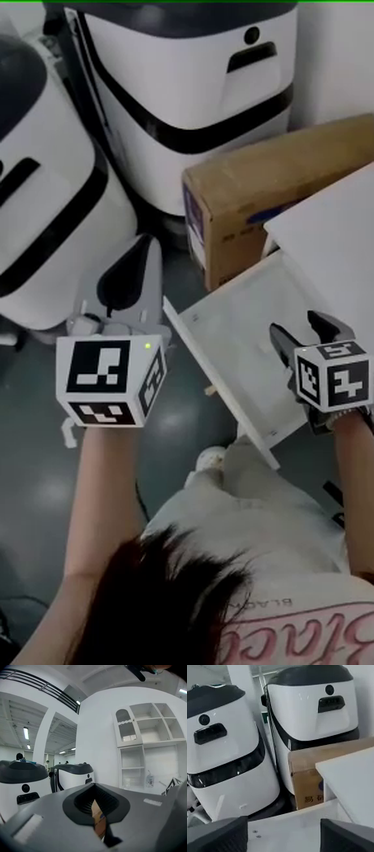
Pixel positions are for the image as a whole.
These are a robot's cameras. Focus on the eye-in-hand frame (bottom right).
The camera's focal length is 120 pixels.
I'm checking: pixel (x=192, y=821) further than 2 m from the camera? No
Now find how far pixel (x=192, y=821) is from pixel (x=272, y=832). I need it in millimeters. ~1239 mm
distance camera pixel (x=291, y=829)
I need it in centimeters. Depth: 34.4 cm.
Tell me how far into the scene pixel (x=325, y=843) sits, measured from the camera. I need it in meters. About 0.076 m from the camera.
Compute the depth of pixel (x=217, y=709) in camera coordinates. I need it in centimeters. About 54.1 cm from the camera.
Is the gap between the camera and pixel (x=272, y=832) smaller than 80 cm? Yes
